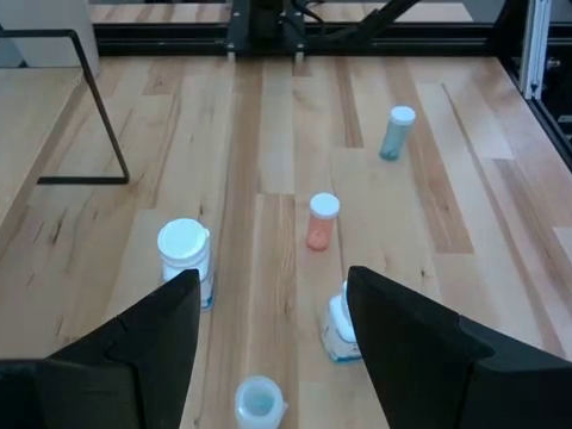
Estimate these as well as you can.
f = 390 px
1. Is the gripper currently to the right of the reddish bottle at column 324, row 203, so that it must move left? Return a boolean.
false
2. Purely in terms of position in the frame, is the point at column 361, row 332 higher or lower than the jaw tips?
lower
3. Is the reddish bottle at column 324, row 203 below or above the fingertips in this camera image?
above
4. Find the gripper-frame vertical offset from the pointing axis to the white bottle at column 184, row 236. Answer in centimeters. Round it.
down: 6cm
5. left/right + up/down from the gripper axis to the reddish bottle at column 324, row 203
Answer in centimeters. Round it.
right: 7cm; down: 5cm
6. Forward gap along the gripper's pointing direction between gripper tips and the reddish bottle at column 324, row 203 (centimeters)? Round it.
approx. 24cm
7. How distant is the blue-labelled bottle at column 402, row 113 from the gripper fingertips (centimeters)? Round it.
approx. 38cm
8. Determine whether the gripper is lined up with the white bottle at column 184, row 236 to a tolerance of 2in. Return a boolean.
false
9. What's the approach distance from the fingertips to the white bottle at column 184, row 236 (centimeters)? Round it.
approx. 18cm
